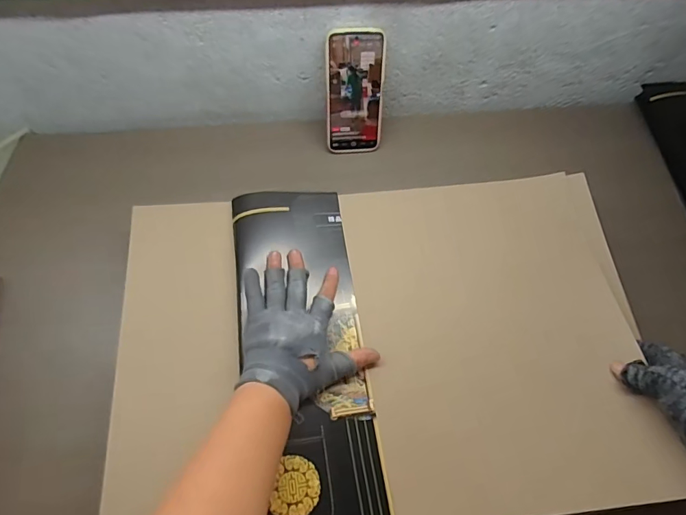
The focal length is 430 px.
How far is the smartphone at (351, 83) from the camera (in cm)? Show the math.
Edges: (355, 27), (355, 152)
Physical size across the line of sight: about 17.6 cm
Size in the image = 152 - 27 = 125 px
Distance = focal length * physical size / size in the image = 430 * 17.6 / 125 = 60.5 cm
